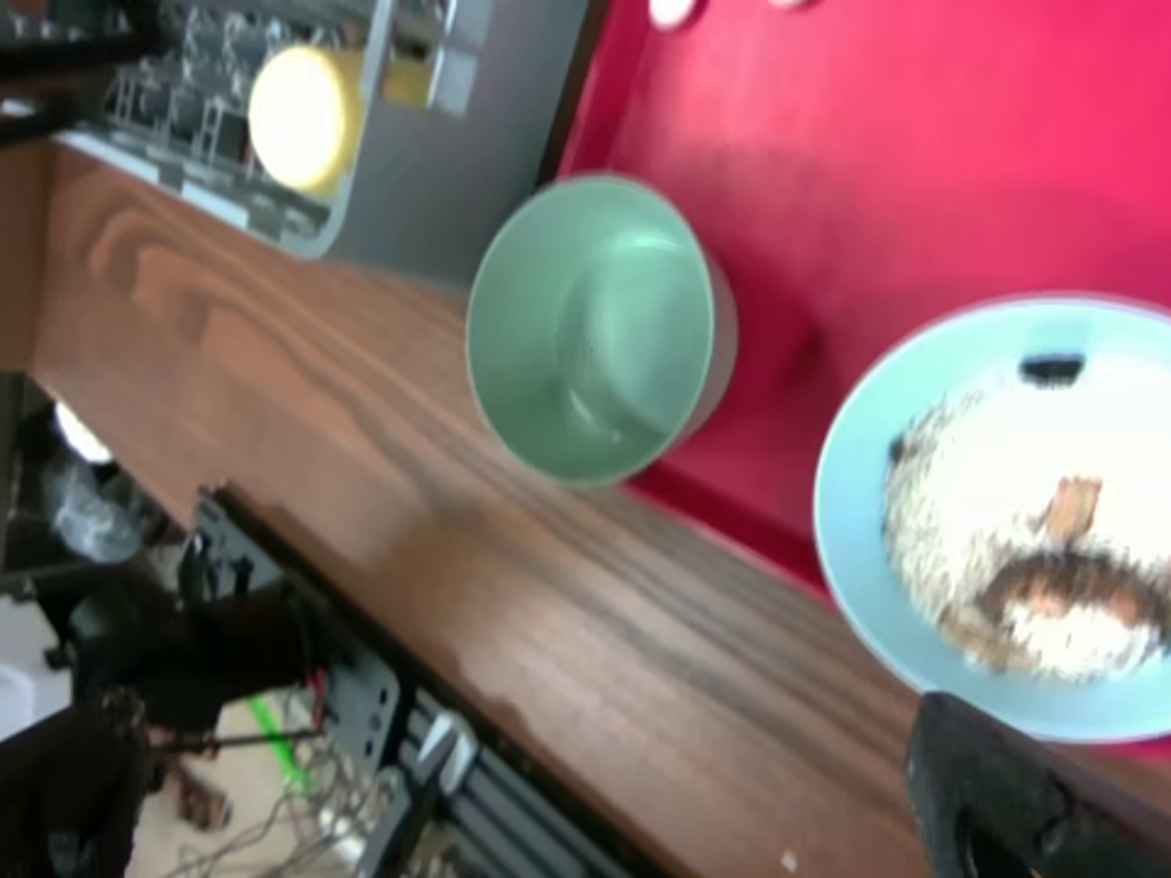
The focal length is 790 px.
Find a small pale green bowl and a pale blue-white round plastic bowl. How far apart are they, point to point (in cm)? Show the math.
Small pale green bowl: at (601, 303), depth ≈ 35.6 cm
Pale blue-white round plastic bowl: at (1145, 706), depth ≈ 21.5 cm
Offset across the image ≈ 19.1 cm
Depth offset = 35.6 − 21.5 = 14.1 cm
Straight-line distance = √(offset across the image² + depth offset²) = √(19.1² + 14.1²) = 23.7 cm
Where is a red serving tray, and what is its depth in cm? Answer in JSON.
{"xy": [920, 157], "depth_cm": 27.2}
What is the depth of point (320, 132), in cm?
32.2
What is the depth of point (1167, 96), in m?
0.230
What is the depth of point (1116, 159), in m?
0.238
